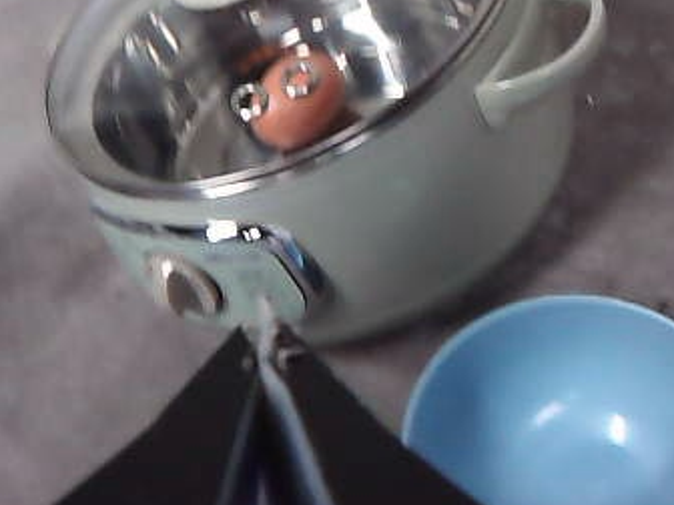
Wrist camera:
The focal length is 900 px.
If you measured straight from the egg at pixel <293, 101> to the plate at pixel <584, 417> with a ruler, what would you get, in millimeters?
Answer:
Roughly 203 mm in a straight line.
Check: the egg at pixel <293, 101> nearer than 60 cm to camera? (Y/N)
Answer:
Y.
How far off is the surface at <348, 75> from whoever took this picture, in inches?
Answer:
Estimated at 20.2 in.
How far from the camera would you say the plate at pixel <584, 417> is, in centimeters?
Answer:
Depth: 37.8 cm.
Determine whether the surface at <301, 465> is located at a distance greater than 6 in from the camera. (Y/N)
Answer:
N.
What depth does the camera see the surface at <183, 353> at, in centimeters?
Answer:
That's 49.4 cm.
